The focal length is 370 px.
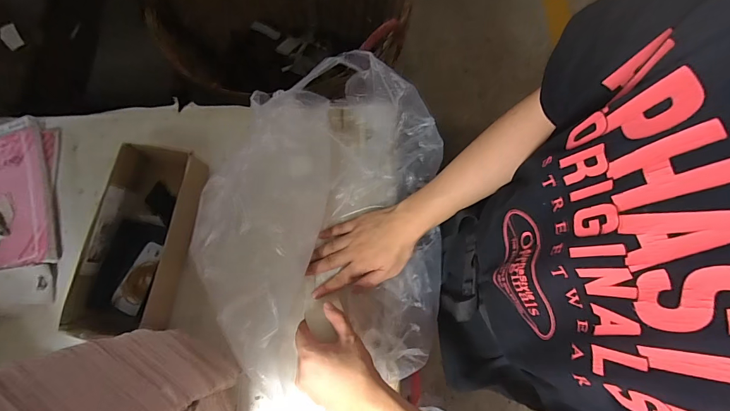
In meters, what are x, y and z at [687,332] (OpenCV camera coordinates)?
(0.164, 0.064, 0.180)

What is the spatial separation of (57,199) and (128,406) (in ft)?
1.48

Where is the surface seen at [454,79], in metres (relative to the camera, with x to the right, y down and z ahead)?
(0.397, -0.553, 1.580)

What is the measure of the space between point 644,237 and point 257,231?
1.296 ft

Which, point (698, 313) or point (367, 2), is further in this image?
point (367, 2)

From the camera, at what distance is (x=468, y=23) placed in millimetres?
1563

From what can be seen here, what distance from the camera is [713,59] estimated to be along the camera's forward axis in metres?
0.17

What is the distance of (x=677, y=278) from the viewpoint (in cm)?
18.6

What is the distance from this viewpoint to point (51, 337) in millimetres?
572

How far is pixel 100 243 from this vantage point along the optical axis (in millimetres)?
558

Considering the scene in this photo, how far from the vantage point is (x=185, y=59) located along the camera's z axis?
1.16m

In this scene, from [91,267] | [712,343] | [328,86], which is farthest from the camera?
[328,86]

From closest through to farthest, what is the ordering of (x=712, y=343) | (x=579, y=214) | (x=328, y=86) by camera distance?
(x=712, y=343) → (x=579, y=214) → (x=328, y=86)

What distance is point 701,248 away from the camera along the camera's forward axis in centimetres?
17.6

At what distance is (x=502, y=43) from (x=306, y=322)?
1.57 metres

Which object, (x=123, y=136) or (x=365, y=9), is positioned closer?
(x=123, y=136)

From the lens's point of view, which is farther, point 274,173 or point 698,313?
point 274,173

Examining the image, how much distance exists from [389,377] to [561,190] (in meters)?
0.36

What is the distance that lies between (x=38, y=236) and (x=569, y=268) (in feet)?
2.40

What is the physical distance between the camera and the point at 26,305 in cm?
57.3

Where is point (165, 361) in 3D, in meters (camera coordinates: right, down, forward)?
(-0.230, 0.181, 0.439)

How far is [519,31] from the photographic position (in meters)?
1.60

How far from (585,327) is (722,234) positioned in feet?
0.37
